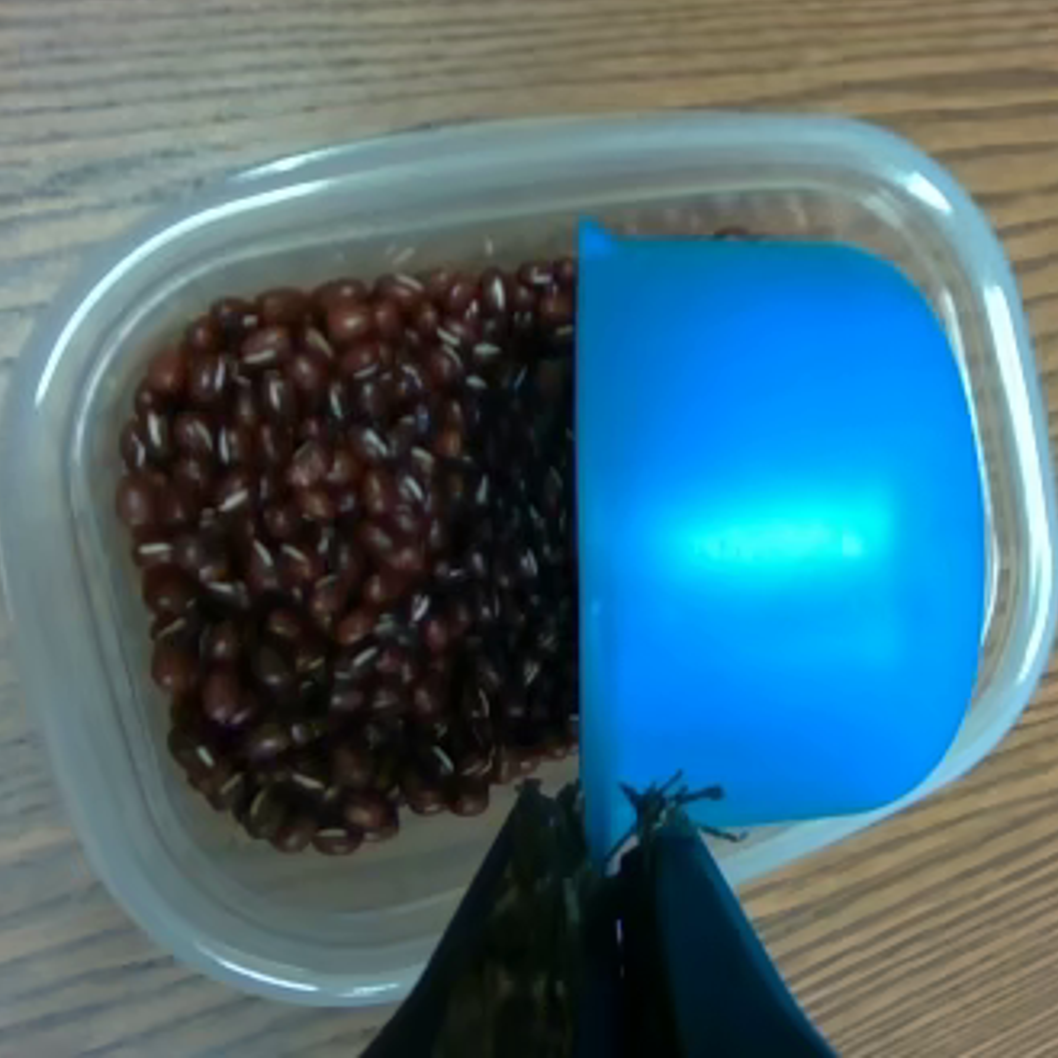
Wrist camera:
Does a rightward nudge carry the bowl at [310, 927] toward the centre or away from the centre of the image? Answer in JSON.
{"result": "toward the centre"}
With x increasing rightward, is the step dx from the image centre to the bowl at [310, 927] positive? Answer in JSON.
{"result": "no"}
